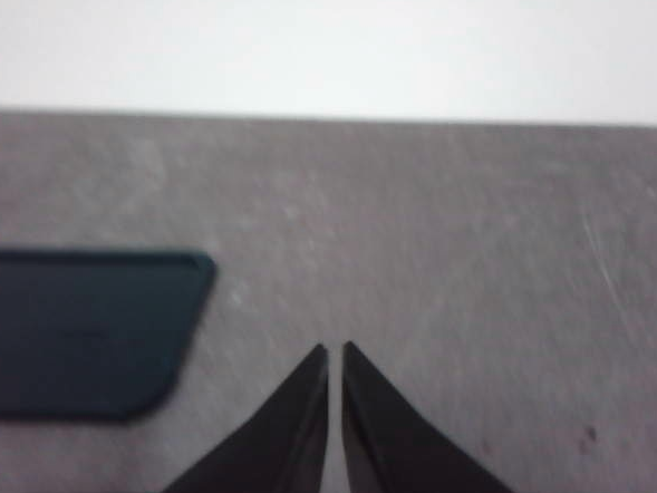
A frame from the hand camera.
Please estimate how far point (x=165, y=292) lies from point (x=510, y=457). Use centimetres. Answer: 25.2
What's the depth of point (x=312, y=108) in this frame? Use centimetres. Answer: 70.7
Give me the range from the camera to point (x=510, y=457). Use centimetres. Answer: 26.9
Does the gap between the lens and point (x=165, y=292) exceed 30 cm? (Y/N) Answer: Y.
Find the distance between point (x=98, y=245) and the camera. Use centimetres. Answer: 42.7
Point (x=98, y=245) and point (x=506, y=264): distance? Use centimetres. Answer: 34.2
